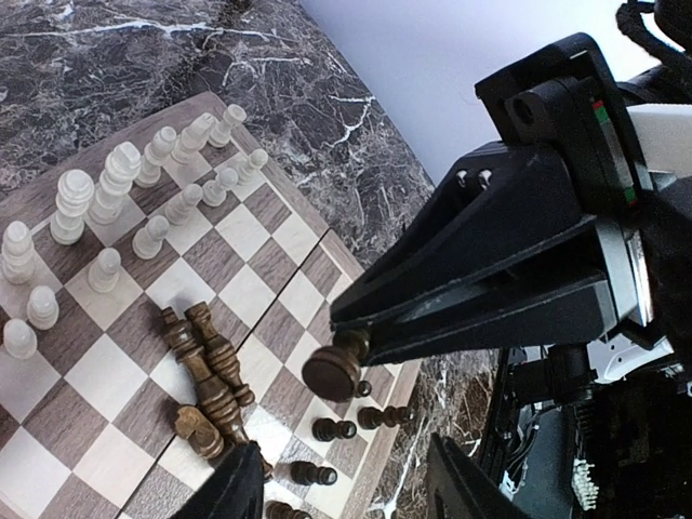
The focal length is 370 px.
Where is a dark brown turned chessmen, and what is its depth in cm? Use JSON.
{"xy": [332, 368], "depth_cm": 9.4}
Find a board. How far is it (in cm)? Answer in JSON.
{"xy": [92, 449], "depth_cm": 12.5}
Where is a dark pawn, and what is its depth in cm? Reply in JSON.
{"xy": [306, 473], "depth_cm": 18.7}
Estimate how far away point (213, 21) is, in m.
0.316
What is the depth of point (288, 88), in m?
0.363
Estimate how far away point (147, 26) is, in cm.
25.3
